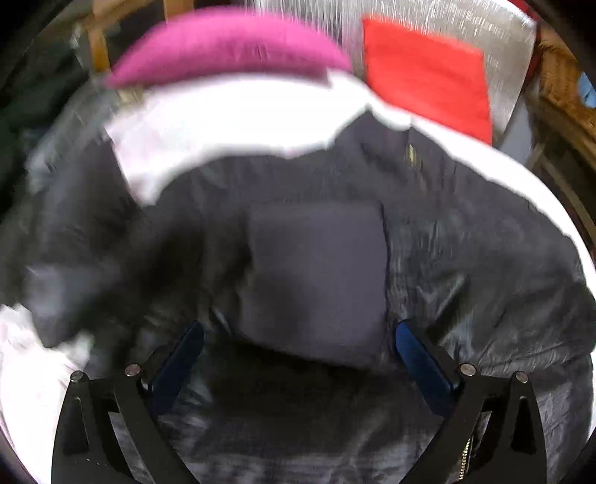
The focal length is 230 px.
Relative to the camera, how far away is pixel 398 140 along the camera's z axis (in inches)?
8.31

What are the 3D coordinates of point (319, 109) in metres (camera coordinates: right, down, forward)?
(0.031, -0.202, 0.265)

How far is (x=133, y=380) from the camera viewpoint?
5.2cm

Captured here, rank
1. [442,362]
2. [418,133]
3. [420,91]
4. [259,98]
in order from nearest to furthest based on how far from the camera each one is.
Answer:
[442,362], [418,133], [259,98], [420,91]

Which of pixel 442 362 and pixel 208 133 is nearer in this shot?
pixel 442 362

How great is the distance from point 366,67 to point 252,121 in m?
0.412

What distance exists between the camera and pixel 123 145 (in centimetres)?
28.5

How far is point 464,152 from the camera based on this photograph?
0.272 metres

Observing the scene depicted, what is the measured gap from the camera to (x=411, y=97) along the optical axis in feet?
1.249

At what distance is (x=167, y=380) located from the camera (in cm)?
6.2

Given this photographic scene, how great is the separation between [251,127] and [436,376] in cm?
33.1

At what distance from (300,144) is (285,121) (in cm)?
4.1

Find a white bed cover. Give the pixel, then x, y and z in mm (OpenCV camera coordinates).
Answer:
(224,122), at (-105, -194, 279)

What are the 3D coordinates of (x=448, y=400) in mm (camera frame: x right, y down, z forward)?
(49, 47, 51)

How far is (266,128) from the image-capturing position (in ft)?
0.912

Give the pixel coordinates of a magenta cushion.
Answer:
(224,49)

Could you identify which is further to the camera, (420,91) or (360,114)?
(420,91)

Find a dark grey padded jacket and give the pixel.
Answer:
(428,214)

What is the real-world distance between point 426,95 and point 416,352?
571 mm

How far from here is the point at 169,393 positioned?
0.200 feet

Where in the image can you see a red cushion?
(428, 74)
